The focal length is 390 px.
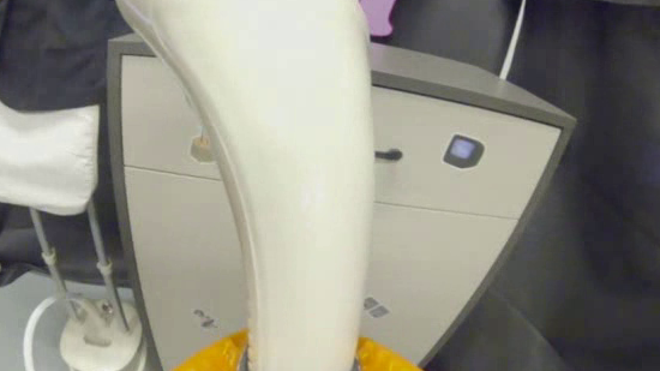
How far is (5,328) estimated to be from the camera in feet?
3.17

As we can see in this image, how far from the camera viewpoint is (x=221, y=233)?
48.0 centimetres

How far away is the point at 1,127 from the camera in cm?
40.3

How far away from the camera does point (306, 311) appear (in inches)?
4.04

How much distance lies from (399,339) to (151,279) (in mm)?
433

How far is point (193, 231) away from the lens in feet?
1.56

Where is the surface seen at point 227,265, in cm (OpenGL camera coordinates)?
(-14.0, -12.8, -51.1)

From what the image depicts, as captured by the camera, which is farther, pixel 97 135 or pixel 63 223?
pixel 63 223

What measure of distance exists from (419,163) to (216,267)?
31.3 cm

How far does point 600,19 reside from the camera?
0.59 metres

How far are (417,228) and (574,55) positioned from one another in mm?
638

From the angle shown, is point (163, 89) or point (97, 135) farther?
point (97, 135)

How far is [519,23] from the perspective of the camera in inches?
34.87

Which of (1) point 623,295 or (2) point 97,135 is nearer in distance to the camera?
(2) point 97,135

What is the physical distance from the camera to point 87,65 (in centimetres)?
40.6

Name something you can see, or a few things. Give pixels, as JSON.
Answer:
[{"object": "cream garment steamer", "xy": [271, 174]}]

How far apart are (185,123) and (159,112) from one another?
0.03 m

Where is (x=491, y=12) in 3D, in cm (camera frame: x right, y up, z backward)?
(44.9, 53.6, -89.0)
